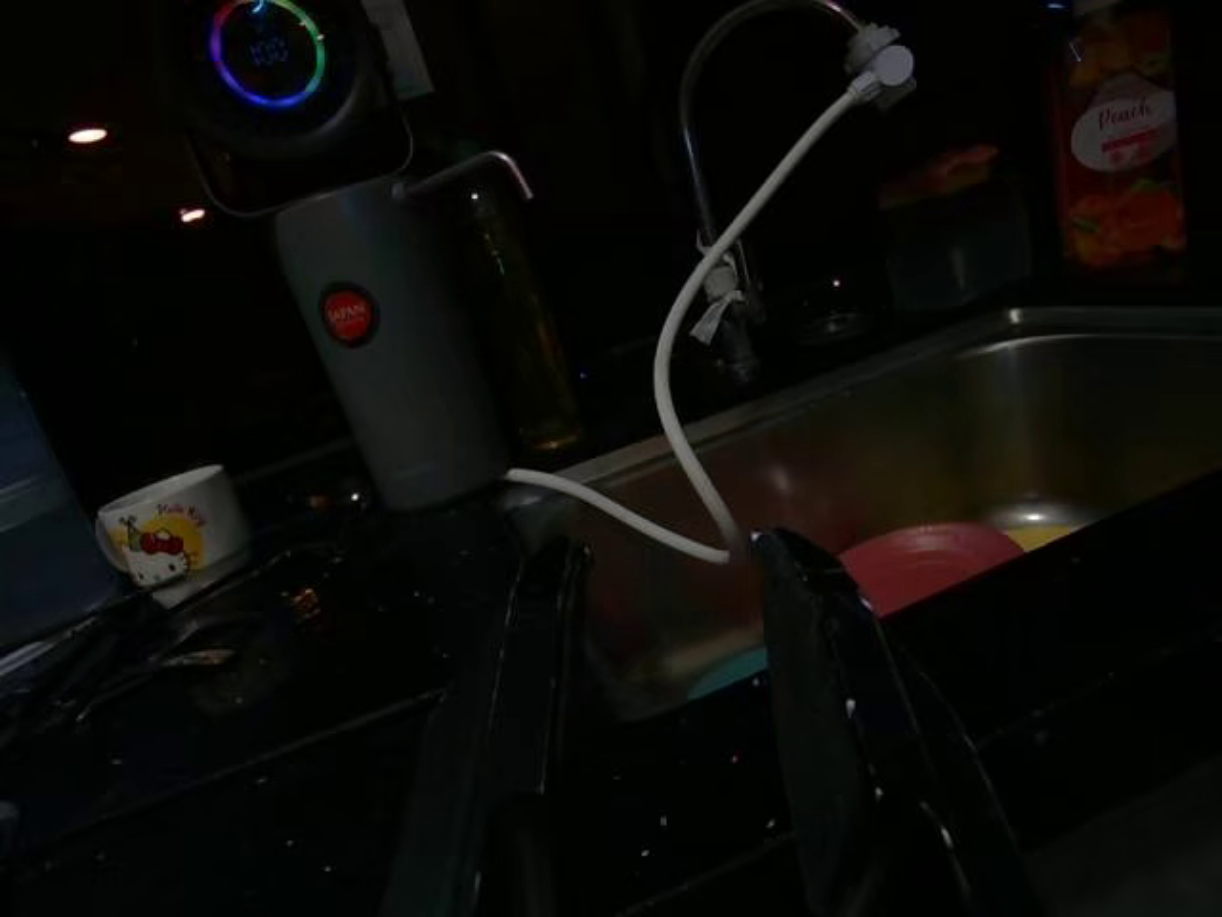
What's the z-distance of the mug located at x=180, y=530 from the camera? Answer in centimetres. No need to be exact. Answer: 55 centimetres
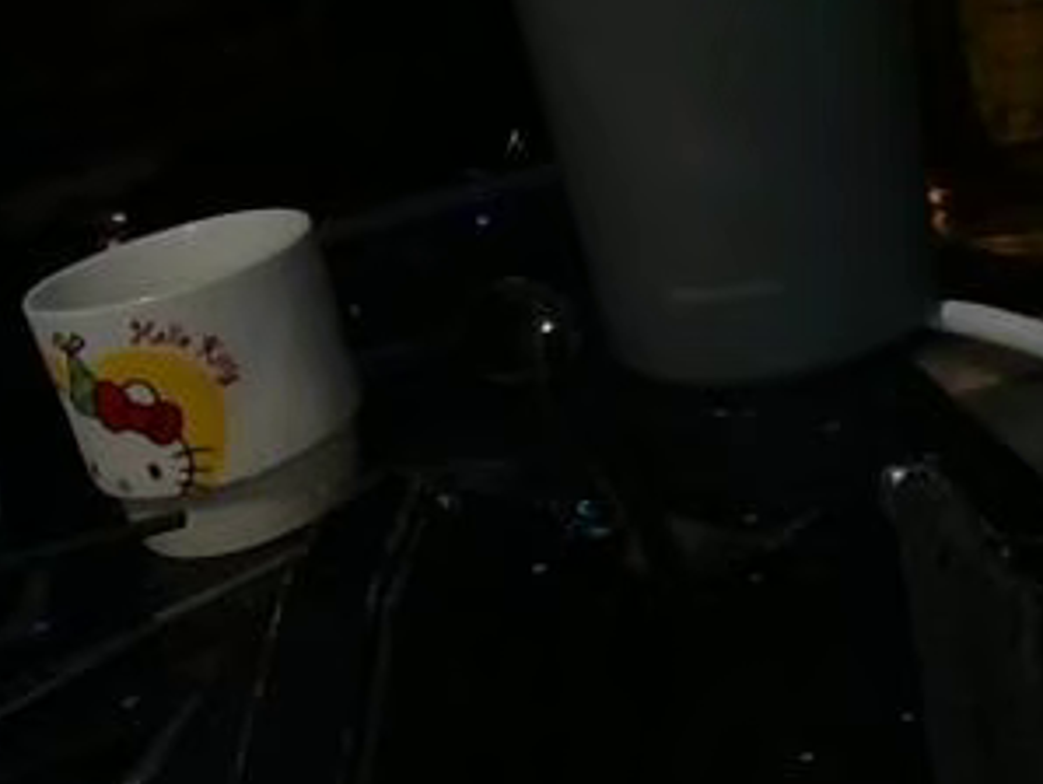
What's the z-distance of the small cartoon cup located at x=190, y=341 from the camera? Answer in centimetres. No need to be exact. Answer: 39 centimetres
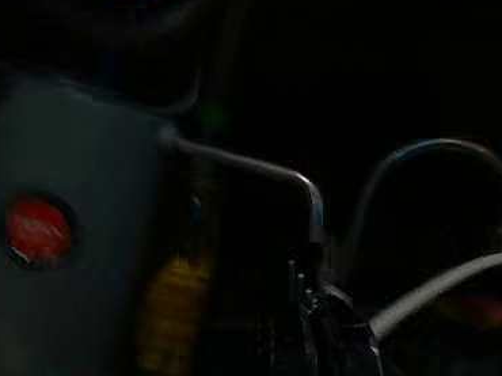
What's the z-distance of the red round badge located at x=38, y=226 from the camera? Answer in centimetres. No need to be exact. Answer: 32 centimetres
